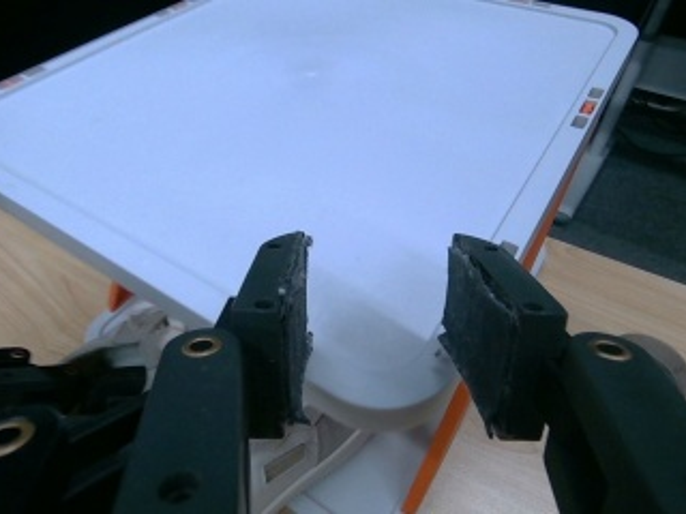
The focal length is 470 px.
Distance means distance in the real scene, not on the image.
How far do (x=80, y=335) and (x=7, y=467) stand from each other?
0.315 m

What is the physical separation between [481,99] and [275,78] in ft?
0.333

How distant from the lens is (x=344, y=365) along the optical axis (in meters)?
0.125

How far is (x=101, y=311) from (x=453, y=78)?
0.287m

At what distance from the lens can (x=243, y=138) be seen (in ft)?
0.659

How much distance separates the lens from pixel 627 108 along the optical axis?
5.700ft

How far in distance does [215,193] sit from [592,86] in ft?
0.573

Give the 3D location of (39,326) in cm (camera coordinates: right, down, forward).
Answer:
(-21.8, 5.0, 33.2)

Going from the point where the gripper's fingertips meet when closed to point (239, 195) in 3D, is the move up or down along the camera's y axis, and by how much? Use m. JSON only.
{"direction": "up", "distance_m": 0.030}

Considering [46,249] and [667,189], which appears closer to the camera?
[46,249]

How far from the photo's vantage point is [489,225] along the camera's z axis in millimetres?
159

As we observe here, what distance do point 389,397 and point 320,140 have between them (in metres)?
0.120

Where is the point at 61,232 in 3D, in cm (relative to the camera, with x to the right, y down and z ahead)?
(-10.0, -0.9, 16.3)

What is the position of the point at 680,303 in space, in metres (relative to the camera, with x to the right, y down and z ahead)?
(0.240, 0.033, 0.330)

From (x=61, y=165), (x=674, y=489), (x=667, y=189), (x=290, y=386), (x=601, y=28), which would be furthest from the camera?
(x=667, y=189)

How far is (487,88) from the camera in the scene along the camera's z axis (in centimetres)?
22.1

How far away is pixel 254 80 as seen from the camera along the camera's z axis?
234 millimetres

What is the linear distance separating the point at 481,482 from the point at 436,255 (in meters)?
0.165

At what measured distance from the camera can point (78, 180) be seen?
182 millimetres

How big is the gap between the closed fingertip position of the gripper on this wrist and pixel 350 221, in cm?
5.7

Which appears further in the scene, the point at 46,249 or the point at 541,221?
the point at 46,249

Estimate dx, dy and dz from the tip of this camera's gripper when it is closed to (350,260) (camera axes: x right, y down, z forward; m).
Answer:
(-0.006, -0.005, 0.041)

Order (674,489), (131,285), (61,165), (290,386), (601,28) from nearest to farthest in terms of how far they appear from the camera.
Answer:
1. (674,489)
2. (290,386)
3. (131,285)
4. (61,165)
5. (601,28)

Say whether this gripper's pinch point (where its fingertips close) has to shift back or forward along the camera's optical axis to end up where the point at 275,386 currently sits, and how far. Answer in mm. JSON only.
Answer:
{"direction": "back", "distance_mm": 36}

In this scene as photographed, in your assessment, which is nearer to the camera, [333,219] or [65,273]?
[333,219]

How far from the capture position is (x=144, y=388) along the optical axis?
0.692ft

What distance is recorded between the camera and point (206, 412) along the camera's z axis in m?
0.057
